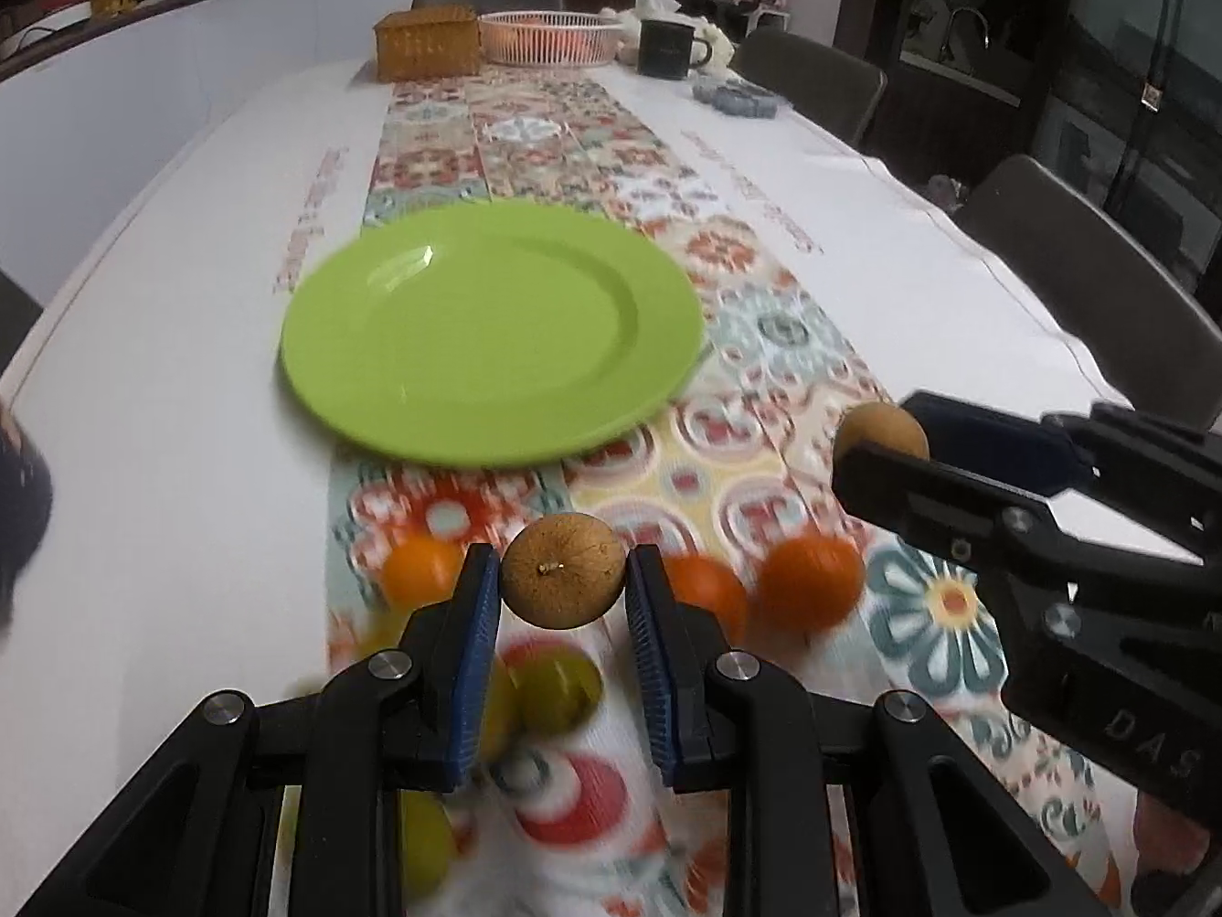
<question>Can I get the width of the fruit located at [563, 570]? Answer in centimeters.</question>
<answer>2.5 cm</answer>
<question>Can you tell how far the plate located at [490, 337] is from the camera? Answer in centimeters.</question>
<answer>28.8 cm</answer>
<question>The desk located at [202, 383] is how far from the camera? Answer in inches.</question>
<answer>10.4 in</answer>
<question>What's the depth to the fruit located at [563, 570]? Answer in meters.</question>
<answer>0.110 m</answer>
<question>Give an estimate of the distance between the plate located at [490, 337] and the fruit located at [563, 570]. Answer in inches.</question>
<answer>7.7 in</answer>
